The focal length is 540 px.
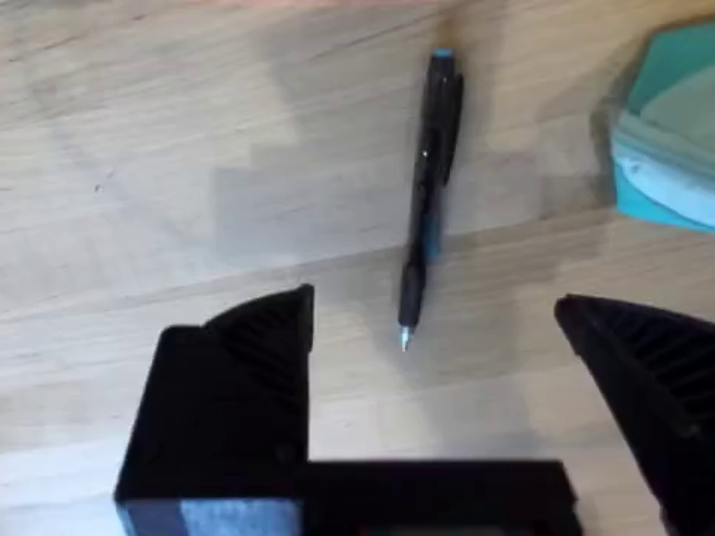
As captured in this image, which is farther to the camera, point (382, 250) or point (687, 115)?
point (382, 250)

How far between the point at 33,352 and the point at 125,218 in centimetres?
9.8

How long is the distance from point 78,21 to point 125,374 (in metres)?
0.17

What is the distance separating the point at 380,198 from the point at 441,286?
0.06 m

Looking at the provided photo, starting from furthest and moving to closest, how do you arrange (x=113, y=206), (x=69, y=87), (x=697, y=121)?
(x=113, y=206)
(x=69, y=87)
(x=697, y=121)

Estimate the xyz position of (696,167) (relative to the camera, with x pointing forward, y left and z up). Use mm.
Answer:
(197, -116, 35)

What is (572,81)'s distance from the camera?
236mm

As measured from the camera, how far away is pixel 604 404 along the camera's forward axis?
1.039 feet

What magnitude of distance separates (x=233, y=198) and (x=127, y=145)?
0.05 metres

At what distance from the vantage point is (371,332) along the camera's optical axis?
28.5 cm

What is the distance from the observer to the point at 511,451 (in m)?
0.33

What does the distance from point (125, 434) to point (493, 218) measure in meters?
0.24

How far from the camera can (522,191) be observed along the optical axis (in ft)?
0.84

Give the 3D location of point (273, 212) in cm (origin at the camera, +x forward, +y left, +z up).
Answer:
(25.2, 4.0, 2.6)

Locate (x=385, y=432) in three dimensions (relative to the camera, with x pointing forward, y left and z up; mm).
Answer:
(316, -16, -95)

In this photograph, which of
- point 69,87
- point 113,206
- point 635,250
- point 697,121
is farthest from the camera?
point 635,250

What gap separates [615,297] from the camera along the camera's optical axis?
0.28 m

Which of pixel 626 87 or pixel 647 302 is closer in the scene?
pixel 626 87

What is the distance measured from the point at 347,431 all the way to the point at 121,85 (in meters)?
0.22

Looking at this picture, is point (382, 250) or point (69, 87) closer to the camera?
point (69, 87)

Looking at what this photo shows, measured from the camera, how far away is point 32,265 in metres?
0.26

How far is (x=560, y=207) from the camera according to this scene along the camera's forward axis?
0.857ft

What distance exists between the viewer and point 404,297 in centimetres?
26.9
